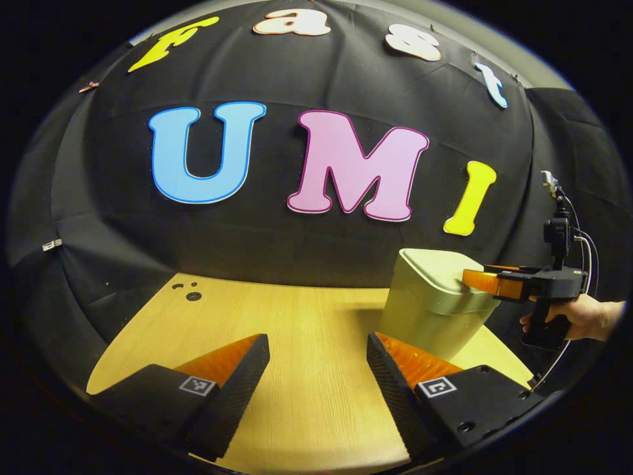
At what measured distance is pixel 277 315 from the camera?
54.1 cm

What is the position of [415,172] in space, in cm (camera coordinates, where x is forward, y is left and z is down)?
(52.6, -27.8, -21.0)

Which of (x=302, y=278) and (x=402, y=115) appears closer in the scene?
(x=402, y=115)

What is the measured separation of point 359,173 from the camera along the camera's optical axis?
1.677ft

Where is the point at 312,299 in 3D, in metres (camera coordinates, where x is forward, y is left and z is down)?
(0.636, 0.014, 0.222)

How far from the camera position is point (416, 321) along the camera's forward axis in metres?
0.31

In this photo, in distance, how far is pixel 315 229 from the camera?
0.57 metres

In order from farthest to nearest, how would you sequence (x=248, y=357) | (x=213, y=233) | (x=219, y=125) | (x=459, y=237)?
(x=459, y=237) > (x=213, y=233) > (x=219, y=125) > (x=248, y=357)

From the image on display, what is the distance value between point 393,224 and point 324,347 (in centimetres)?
43.2

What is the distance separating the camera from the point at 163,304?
0.47 meters

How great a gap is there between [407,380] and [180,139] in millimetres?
619

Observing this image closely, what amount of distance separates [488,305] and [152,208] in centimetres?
83.6

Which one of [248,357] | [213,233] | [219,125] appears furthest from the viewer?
[213,233]

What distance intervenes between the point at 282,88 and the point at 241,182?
0.958 ft

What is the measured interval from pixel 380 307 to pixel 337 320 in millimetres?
171

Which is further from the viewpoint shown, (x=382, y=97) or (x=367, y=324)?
(x=367, y=324)

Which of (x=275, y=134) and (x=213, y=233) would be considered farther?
(x=213, y=233)

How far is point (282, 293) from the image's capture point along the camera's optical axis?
2.129 ft

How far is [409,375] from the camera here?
8.1 centimetres

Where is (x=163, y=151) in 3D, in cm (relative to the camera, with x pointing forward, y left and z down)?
(39.5, 39.5, -25.6)

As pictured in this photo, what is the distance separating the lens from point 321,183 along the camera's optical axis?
0.51 m

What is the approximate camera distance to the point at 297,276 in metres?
0.65

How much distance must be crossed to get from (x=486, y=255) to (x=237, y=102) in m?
1.09
